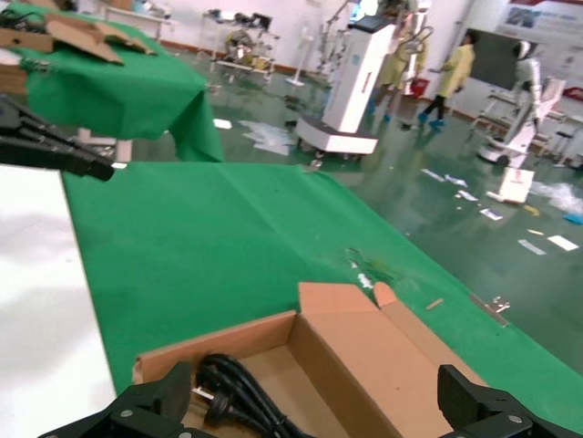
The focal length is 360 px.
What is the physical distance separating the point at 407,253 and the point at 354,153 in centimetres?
281.2

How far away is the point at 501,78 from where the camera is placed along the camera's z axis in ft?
17.338

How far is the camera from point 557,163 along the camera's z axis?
5.189m

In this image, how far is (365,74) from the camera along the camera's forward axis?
2.700 metres

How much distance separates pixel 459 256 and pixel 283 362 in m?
2.300

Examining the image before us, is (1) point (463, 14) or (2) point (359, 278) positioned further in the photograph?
(1) point (463, 14)

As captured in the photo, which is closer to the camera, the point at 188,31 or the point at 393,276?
the point at 393,276

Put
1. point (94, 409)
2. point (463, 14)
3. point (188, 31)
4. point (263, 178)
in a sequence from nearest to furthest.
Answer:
point (94, 409) < point (263, 178) < point (188, 31) < point (463, 14)

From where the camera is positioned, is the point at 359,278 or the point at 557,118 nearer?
the point at 359,278

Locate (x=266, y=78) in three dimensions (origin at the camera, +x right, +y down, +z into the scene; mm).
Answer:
(-401, -2128, 5291)

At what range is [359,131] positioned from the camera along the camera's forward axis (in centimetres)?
310.1

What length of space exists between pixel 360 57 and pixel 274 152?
0.971 m

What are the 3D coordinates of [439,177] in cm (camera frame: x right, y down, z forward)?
(150.9, -45.4, 367.6)

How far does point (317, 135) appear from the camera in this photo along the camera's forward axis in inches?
117.21

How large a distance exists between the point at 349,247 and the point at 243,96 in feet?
12.744

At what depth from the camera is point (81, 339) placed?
35.6cm

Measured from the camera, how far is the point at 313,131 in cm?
299.5

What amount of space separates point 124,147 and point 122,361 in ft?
4.102

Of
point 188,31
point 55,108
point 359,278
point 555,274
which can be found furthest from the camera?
point 188,31

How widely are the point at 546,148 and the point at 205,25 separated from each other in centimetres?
519.1

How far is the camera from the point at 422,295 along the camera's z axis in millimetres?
594

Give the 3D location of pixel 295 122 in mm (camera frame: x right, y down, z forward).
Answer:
(23, -1062, 3848)

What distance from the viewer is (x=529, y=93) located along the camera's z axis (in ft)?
13.623
